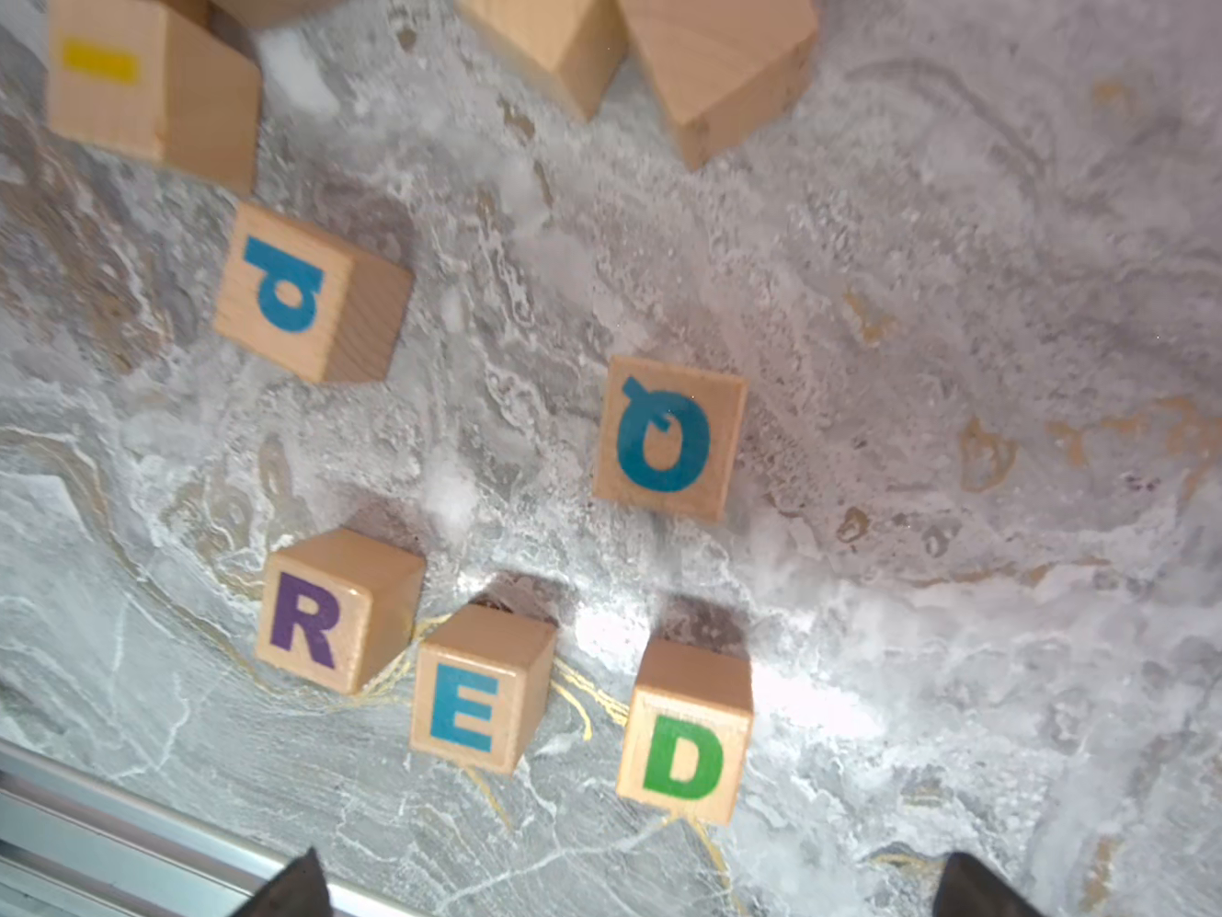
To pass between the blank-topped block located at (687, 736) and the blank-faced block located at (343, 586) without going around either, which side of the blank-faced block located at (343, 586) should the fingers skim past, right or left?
right
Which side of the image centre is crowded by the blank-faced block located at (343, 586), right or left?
left
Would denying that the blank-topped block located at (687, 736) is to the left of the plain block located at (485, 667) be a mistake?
no
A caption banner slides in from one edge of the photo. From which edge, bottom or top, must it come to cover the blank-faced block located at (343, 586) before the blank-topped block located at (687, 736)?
top
